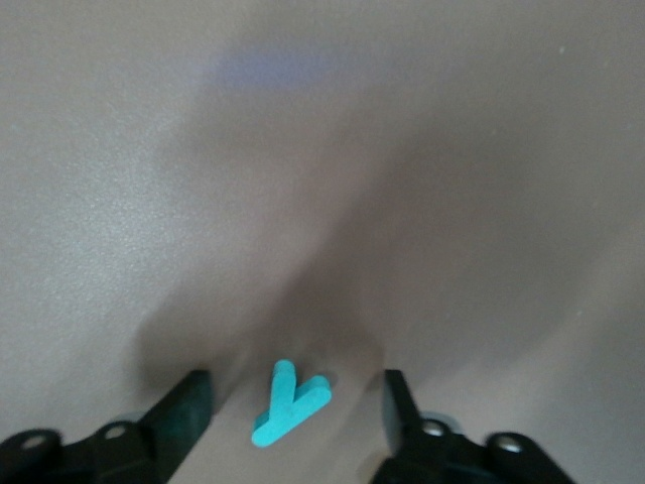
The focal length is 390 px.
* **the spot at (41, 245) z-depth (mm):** 131
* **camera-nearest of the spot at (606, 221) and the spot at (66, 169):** spot at (66, 169)
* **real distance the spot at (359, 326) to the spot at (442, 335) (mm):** 34
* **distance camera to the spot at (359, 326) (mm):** 150
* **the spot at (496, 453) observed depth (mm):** 99
